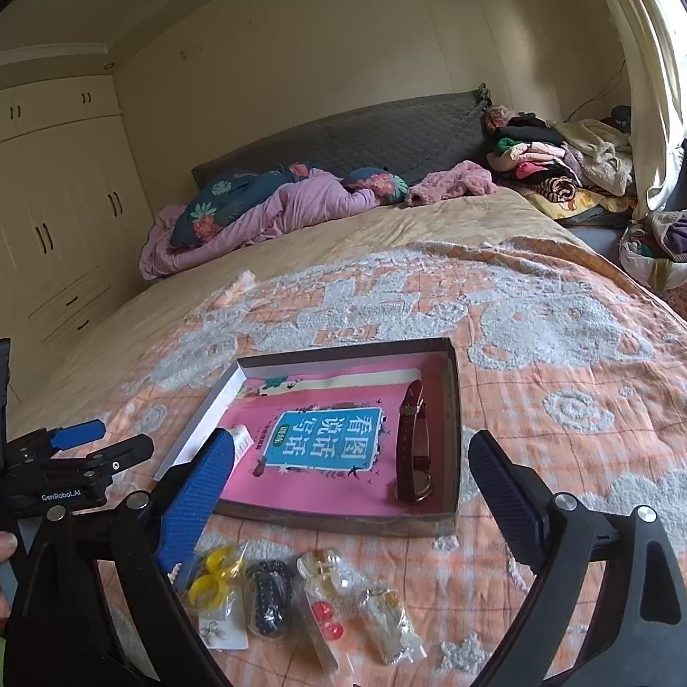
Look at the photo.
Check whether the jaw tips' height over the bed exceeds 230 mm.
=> nope
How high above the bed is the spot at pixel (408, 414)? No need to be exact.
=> It's 66 mm up.
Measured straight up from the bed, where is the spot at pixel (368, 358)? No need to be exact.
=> Its height is 19 mm.
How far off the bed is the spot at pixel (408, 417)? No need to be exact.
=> Its height is 64 mm.
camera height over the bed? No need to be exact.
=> The camera is at 248 mm.
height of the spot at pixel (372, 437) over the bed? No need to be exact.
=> Its height is 0 mm.
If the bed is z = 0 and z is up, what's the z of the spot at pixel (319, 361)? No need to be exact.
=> It's 20 mm up.
